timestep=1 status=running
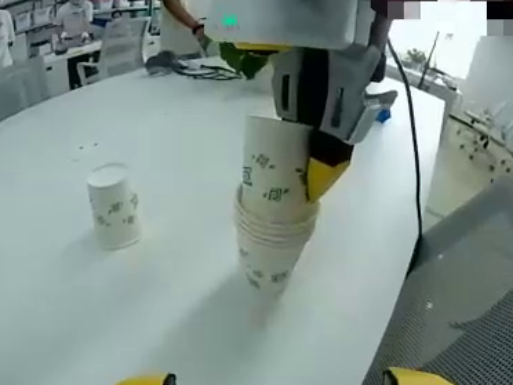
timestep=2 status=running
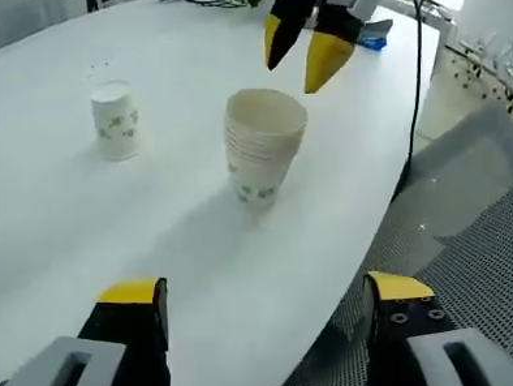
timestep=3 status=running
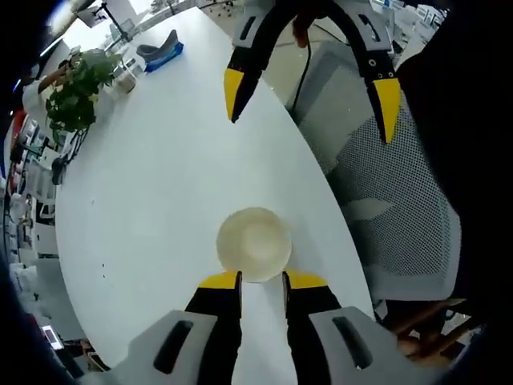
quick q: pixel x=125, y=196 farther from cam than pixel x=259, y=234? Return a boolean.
true
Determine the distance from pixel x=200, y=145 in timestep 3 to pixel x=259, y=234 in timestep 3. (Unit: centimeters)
My estimate is 23.7 centimeters.
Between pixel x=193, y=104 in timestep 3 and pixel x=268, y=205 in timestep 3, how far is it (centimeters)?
Best guess: 30.4 centimeters.
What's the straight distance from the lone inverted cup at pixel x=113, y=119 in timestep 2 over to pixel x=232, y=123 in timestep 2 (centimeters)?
They're about 16.2 centimeters apart.
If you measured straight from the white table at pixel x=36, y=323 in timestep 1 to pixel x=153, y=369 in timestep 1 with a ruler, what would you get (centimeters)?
Roughly 14.7 centimeters.
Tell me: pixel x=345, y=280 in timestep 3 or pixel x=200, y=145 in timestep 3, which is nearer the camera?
It's pixel x=345, y=280 in timestep 3.
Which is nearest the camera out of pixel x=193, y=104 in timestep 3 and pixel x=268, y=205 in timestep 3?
I'd say pixel x=268, y=205 in timestep 3.
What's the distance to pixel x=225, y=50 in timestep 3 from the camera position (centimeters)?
The depth is 39.9 centimeters.
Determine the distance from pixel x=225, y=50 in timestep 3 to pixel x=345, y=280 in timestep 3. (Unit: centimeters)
It comes to 69.1 centimeters.
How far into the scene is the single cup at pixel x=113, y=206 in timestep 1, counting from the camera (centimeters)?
The single cup at pixel x=113, y=206 in timestep 1 sits about 29.3 centimeters away.
